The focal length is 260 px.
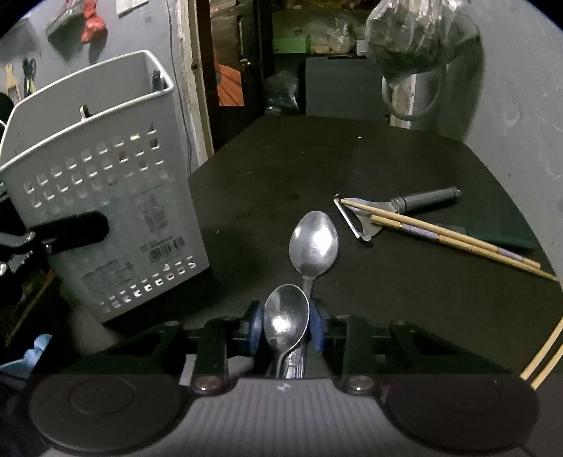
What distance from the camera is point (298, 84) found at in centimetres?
161.4

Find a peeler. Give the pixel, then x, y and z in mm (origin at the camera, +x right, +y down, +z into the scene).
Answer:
(427, 200), at (157, -50, 257)

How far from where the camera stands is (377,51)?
389 millimetres

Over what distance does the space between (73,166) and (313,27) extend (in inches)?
83.97

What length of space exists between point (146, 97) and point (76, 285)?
0.126 metres

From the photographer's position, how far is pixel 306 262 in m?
0.208

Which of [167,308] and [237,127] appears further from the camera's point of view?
[237,127]

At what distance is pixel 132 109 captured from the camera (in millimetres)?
104

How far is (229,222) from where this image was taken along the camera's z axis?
0.259 meters

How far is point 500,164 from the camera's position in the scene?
12.74 inches

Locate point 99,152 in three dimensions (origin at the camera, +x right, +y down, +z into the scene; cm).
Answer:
(-9.7, -4.8, 10.4)

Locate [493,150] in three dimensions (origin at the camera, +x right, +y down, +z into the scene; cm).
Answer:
(38.4, -17.5, 34.5)

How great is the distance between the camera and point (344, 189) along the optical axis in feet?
0.985

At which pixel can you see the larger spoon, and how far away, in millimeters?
(313, 243), 218 millimeters

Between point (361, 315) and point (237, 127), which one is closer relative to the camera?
point (361, 315)

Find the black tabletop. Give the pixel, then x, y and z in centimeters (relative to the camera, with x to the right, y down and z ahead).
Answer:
(352, 158), at (10.0, -13.0, 37.0)

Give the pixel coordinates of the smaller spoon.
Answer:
[286, 325]

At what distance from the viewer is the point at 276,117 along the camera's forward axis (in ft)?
1.808

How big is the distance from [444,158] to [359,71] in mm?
807

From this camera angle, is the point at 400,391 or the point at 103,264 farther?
the point at 103,264

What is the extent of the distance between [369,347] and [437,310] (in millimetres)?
131
